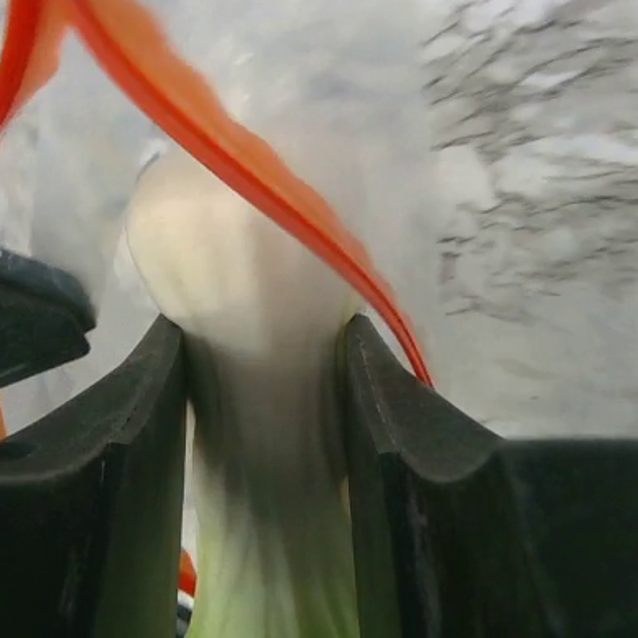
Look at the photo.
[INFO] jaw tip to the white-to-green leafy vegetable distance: 0.02 m
